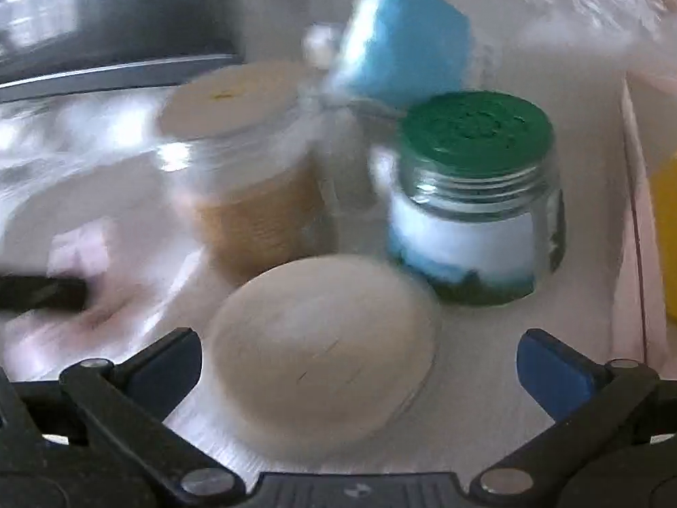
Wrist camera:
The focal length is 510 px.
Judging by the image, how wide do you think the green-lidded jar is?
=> 72 mm
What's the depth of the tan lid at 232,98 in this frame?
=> 217 mm
